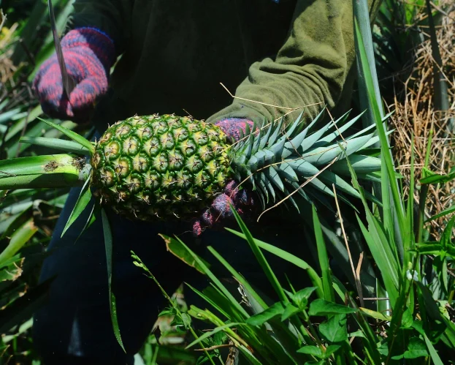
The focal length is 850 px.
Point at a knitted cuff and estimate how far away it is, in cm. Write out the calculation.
Pixel: (92, 43)
Opposite edges: (67, 33), (115, 55)
Apparent span = √((115 − 67)² + (55 − 33)²) = 53 px
Real span ≈ 7.7 cm
Depth = focal length × real span / apparent span = 850 × 7.7 / 53 = 123.5 cm
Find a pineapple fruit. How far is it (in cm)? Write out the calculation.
Pixel: (160, 166)
Opposite edges: (93, 172), (228, 160)
Apparent span = √((228 − 93)² + (172 − 160)²) = 136 px
Real span ≈ 16.1 cm
Depth = focal length × real span / apparent span = 850 × 16.1 / 136 = 100.6 cm
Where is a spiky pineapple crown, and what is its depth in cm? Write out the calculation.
Pixel: (303, 159)
Opposite edges: (231, 164), (379, 159)
Apparent span = √((379 − 231)² + (164 − 159)²) = 148 px
Real span ≈ 17.5 cm
Depth = focal length × real span / apparent span = 850 × 17.5 / 148 = 100.5 cm
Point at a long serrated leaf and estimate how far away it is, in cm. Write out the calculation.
Pixel: (109, 276)
Opposite edges: (104, 210), (124, 350)
Apparent span = √((124 − 104)² + (350 − 210)²) = 141 px
Real span ≈ 16.8 cm
Depth = focal length × real span / apparent span = 850 × 16.8 / 141 = 101.3 cm
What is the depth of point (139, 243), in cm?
129.1
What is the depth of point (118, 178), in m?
0.99
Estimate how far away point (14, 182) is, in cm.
98.8
